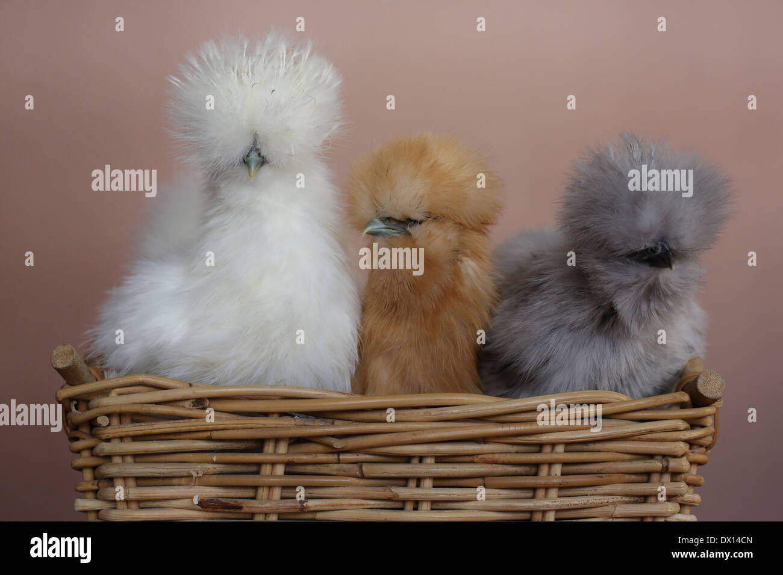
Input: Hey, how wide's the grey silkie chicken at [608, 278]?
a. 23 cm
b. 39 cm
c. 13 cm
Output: c.
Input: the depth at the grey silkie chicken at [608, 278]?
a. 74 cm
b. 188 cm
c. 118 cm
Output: a.
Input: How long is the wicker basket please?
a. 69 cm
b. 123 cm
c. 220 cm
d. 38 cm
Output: d.
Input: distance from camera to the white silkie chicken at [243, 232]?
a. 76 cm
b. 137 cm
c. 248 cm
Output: a.
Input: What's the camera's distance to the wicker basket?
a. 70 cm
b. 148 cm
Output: a.
